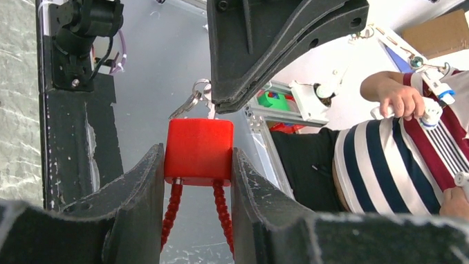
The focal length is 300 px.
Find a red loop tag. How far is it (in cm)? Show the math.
Location: (199, 142)
Opposite edges: (196, 185), (201, 118)
Size in pixels = sqrt((201 - 196)**2 + (185 - 118)**2) = 67 px
Actual size ~ 3.3 cm
Distance = focal length * actual size / size in pixels = 300 * 3.3 / 67 = 14.8 cm
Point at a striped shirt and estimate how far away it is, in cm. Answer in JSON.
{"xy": [399, 161], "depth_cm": 89.3}
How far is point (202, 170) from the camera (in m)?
0.139
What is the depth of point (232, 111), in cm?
16.9
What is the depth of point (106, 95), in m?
0.573
